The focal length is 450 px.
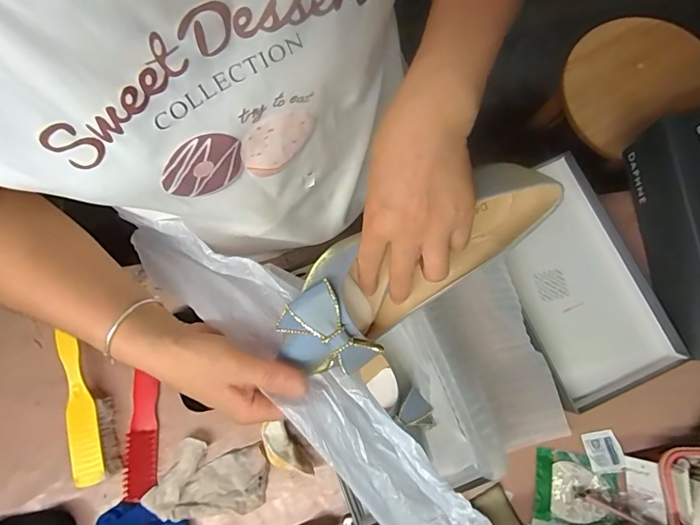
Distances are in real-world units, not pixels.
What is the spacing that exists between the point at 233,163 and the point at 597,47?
0.741 meters

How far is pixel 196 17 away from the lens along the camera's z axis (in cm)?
21.2

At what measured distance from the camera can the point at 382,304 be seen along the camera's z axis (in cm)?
37.8

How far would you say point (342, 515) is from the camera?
54.5 cm

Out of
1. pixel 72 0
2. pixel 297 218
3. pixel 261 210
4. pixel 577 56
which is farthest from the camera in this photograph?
pixel 577 56

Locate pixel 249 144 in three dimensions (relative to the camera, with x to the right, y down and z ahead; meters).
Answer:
(-0.065, -0.077, 0.290)

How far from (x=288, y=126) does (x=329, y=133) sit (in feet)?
0.203

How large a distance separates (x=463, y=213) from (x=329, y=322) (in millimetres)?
123

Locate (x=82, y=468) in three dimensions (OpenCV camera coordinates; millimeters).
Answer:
(-314, 242, 522)

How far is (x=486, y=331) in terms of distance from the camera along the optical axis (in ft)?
1.954

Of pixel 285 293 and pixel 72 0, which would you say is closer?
pixel 72 0

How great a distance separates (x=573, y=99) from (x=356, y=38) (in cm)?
62.9

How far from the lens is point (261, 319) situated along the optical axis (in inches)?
14.46

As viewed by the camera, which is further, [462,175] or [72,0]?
[462,175]

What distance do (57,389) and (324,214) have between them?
0.435m

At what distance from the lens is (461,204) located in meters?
0.304

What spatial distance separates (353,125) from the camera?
0.368m

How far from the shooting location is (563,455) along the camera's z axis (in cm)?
55.5

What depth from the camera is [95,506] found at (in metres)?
0.553

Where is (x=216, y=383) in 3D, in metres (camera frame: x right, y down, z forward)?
(-0.097, 0.088, 0.324)

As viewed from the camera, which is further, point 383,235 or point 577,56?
point 577,56

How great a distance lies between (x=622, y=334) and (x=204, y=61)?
59.3 centimetres

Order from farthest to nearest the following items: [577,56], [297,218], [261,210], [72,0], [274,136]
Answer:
[577,56] > [297,218] > [261,210] > [274,136] > [72,0]
